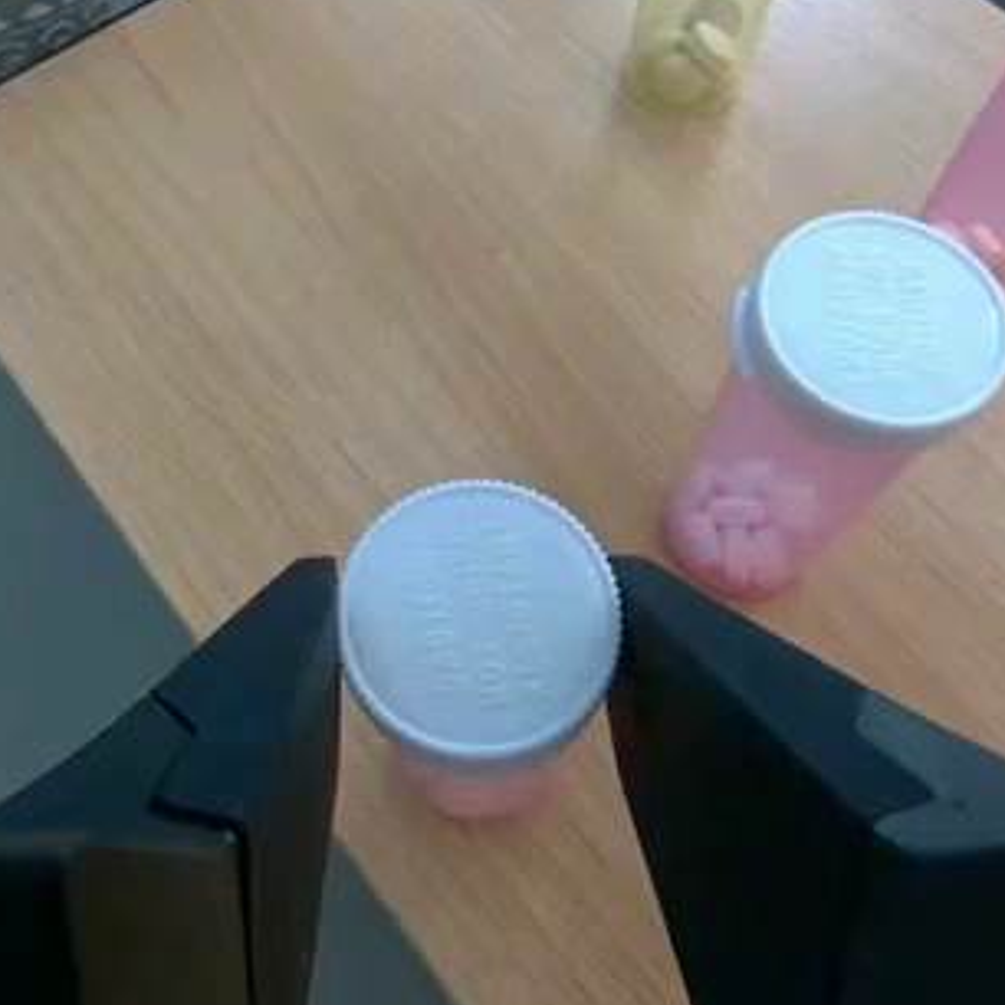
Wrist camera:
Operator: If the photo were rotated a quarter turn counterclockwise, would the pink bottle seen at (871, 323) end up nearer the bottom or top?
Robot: Top
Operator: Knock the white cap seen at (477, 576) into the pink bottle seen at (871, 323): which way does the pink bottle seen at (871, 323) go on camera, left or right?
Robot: Right
